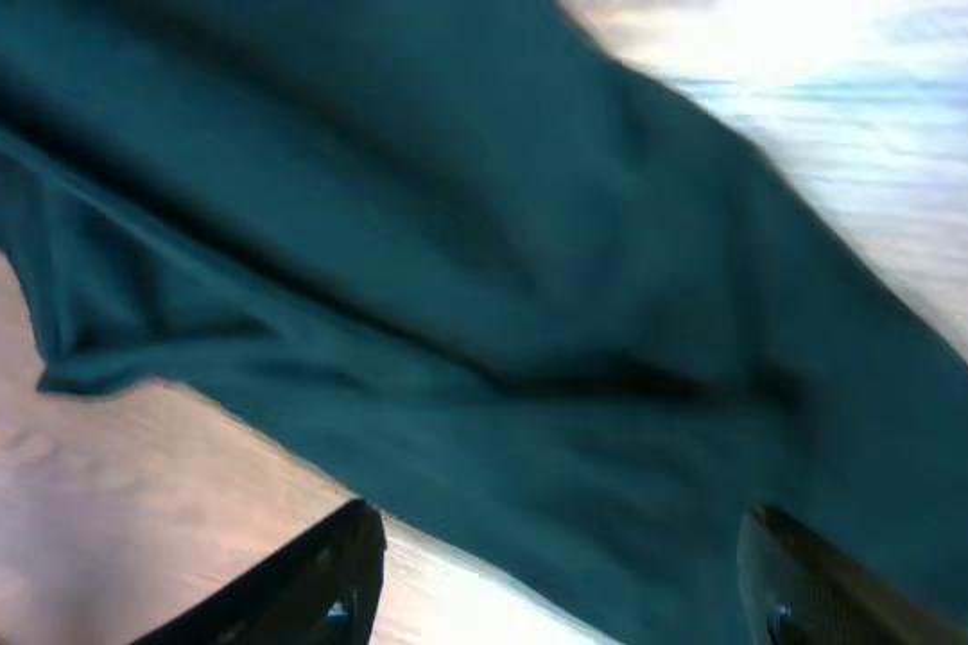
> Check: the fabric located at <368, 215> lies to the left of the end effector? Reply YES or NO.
YES
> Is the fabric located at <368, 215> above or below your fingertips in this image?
above
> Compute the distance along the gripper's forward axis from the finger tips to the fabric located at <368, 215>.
15.4 centimeters
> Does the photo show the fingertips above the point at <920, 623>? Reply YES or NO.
YES
